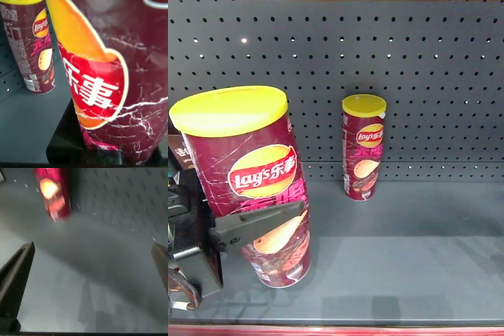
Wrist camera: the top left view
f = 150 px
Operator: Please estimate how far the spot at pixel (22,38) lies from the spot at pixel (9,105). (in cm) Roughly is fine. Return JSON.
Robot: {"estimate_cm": 15}
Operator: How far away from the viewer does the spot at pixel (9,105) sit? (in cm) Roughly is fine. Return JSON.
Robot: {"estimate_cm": 33}
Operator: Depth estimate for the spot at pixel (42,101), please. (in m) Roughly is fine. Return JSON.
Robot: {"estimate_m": 0.35}
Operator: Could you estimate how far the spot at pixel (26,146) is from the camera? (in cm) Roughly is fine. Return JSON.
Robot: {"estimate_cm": 28}
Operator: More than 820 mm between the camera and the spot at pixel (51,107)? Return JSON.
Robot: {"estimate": false}
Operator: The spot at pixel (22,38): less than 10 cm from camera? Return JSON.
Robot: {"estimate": false}
